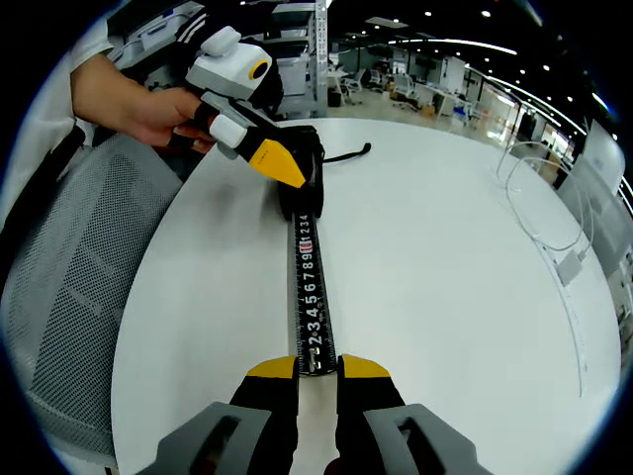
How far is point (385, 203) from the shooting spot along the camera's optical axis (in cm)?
24.0

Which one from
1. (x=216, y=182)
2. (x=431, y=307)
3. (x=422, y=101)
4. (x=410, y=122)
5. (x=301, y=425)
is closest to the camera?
(x=301, y=425)

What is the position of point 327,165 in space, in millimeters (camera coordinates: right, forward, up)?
(14, 304, 132)

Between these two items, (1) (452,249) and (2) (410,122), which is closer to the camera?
(1) (452,249)

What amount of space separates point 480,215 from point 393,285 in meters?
0.192

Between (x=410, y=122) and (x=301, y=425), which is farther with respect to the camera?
(x=410, y=122)

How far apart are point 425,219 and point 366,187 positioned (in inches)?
3.50

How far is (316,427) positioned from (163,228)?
0.287 m

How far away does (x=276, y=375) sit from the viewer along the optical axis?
80 mm

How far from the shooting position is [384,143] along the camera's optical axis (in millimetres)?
362

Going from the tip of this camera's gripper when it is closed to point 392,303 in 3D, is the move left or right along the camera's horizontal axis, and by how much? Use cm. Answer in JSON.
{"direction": "right", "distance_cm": 5.6}

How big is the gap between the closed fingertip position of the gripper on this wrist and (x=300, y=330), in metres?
0.023

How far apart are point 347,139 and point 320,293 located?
0.356m

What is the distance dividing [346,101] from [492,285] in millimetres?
4350

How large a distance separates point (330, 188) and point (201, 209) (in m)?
0.178

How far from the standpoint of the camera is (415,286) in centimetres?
16.8

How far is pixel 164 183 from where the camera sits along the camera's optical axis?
10.54 inches

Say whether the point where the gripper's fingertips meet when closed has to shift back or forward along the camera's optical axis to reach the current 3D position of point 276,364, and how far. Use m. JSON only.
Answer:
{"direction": "back", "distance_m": 0.038}

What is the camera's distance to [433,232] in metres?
0.208

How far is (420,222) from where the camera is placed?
0.217 metres

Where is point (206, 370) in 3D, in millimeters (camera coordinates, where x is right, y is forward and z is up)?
(-85, 123, -91)

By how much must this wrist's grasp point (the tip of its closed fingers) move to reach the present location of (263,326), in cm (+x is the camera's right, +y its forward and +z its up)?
(-4.6, 2.4, 0.5)

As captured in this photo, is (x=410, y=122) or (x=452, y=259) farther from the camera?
(x=410, y=122)

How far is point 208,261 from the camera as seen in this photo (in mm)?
189

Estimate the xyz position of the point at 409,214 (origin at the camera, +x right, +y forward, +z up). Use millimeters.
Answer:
(106, 226, 43)

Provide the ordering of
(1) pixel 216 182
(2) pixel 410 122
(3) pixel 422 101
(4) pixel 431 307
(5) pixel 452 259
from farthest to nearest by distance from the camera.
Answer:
(3) pixel 422 101, (2) pixel 410 122, (1) pixel 216 182, (5) pixel 452 259, (4) pixel 431 307

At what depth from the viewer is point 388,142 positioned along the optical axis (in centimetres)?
37.1
